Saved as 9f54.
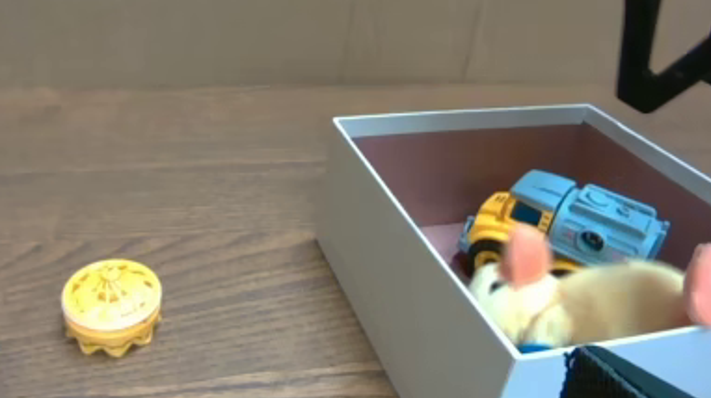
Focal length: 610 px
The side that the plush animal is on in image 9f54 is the right.
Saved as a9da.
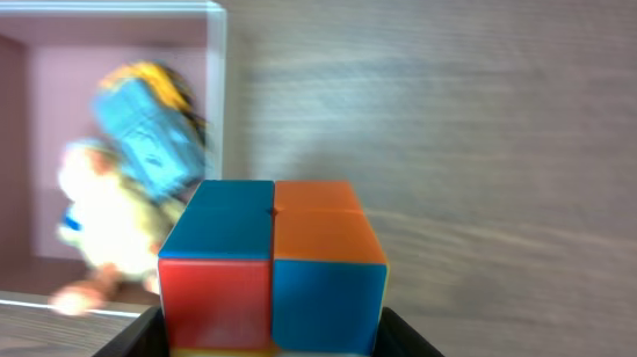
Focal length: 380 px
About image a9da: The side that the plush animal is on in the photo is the left.
